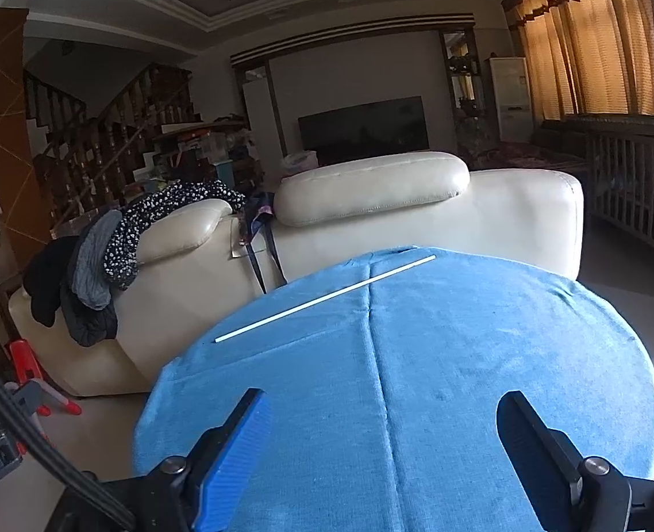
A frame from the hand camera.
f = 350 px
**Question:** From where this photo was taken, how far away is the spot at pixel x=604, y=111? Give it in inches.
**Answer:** 90.1 inches.

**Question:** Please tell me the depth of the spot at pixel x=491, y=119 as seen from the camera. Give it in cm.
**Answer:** 411.9 centimetres.

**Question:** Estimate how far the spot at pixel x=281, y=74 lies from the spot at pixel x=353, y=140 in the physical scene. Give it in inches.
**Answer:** 57.1 inches.

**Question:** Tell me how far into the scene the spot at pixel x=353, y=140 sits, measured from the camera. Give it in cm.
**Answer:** 455.6 centimetres.

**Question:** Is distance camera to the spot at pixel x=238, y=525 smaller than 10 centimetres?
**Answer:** No.

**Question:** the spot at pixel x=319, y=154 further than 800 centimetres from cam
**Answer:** No.

